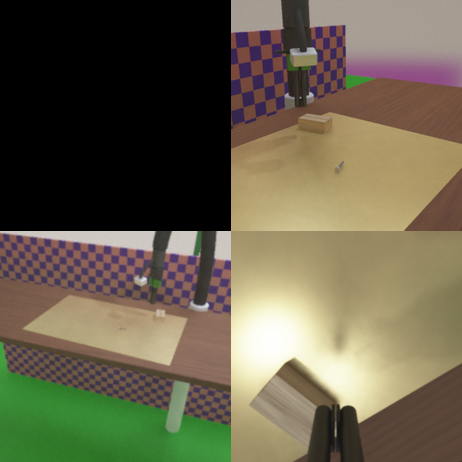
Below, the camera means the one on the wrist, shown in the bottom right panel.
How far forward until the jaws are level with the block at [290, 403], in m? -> Still 0.038 metres.
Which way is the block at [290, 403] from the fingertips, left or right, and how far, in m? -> Approximately 0.038 metres left.
